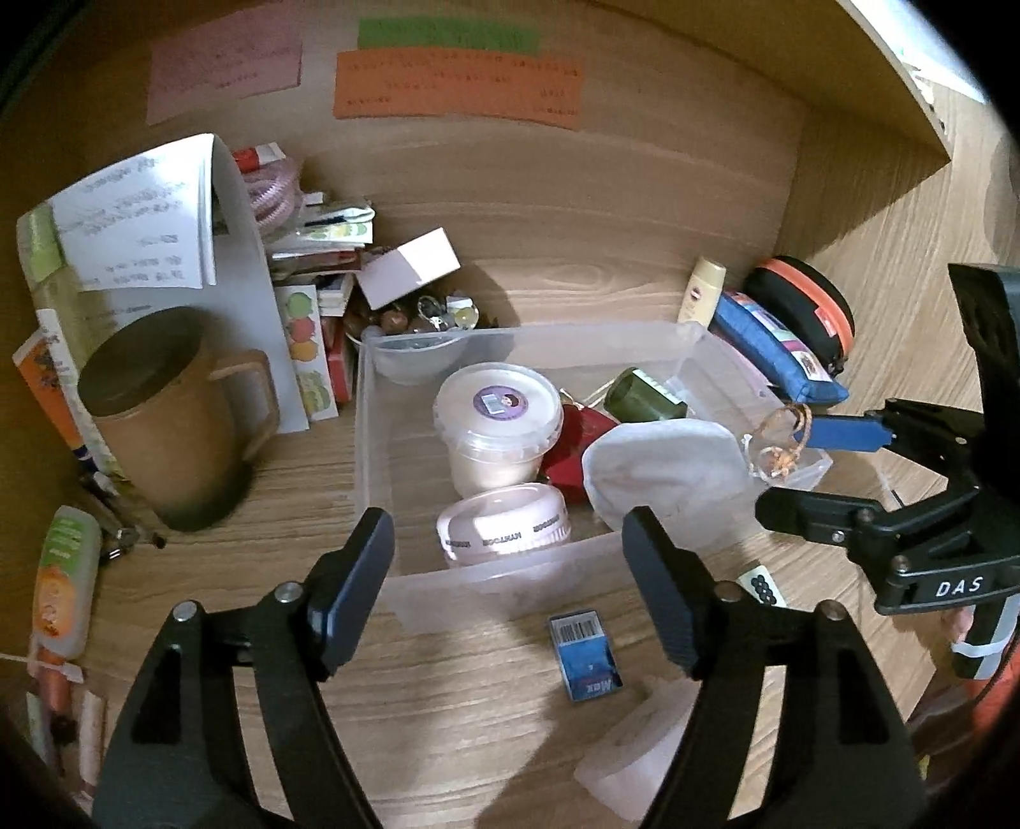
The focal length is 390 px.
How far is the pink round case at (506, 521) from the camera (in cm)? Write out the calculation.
Physical size ≈ 5.5 cm
Opposite edges: (438, 538), (566, 508)
Apparent size = √((566 - 438)² + (538 - 508)²) = 131 px
Distance = focal length · physical size / apparent size = 390 · 5.5 / 131 = 16.4 cm
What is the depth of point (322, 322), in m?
0.223
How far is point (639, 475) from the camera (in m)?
0.185
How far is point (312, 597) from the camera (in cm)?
6.9
